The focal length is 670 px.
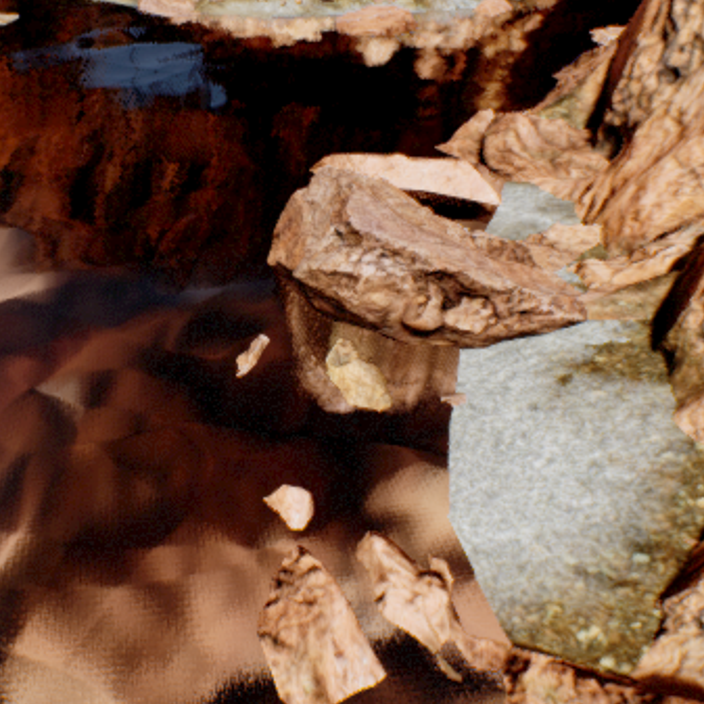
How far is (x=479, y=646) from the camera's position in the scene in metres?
8.34

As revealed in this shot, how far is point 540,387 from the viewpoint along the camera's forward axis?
37.7 feet

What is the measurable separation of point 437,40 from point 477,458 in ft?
87.2

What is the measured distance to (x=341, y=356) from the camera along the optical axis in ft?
39.0

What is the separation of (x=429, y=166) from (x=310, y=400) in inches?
365

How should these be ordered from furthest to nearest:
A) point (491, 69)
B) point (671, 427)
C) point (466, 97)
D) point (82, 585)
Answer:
point (491, 69) > point (466, 97) > point (671, 427) > point (82, 585)

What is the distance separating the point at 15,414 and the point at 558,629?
7.71m

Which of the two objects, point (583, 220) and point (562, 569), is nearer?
point (562, 569)

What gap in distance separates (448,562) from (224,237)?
8.57 metres

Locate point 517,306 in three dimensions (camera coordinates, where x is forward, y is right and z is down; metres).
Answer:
(11.88, 2.67, -0.86)

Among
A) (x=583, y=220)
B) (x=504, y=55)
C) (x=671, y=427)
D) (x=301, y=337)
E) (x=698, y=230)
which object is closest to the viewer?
(x=671, y=427)

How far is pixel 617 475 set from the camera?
32.8 feet

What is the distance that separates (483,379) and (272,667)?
19.5 ft

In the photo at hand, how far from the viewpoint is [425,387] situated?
11.7 m

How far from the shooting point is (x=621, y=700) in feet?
25.5

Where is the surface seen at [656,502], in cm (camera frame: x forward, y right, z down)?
(967, 374, 180)

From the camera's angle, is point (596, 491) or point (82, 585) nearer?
point (82, 585)

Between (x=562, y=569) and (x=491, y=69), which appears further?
(x=491, y=69)

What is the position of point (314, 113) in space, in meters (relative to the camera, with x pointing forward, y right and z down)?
(21.68, -1.28, -8.02)

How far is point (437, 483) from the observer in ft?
33.1

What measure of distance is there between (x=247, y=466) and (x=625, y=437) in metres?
5.33

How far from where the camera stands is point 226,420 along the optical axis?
1034 centimetres

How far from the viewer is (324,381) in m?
11.4
